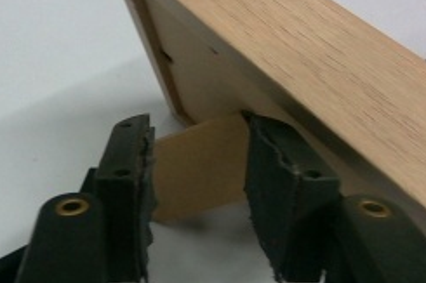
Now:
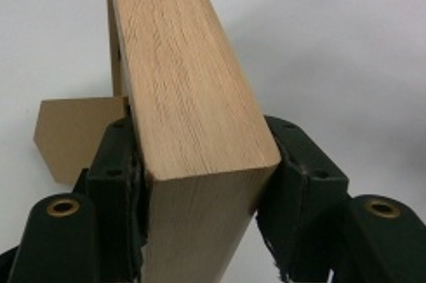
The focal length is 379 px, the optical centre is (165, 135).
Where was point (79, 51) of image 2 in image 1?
hidden
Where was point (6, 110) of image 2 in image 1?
[96, 72]
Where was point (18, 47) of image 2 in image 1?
[103, 14]
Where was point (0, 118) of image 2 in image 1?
[92, 80]
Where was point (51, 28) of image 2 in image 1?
hidden
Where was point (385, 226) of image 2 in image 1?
on the gripper
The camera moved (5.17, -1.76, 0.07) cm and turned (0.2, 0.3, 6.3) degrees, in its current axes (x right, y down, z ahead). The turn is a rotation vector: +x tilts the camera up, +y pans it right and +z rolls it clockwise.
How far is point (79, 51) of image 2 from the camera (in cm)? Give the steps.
Match in image 1: hidden, so can't triangulate
Depth by eye ~ 27.8 cm
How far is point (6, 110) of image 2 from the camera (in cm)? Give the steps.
Match in image 1: (96, 72)
Lens distortion: small
Corrected for the turn = (96, 72) rotated by (-0.2, -0.3, -6.3) degrees = (88, 81)
Shift in x = 88 - 6 = 82 px
Pixels from centre = 88 - 165 = -77 px
Depth = (focal length * move right - pixels from centre * move ahead) / shift = (379 * 5.17 - (-77) * 0.07) / 82 = (1959.43 - (-5.39)) / 82 = 1964.82 / 82 = 24.0 cm
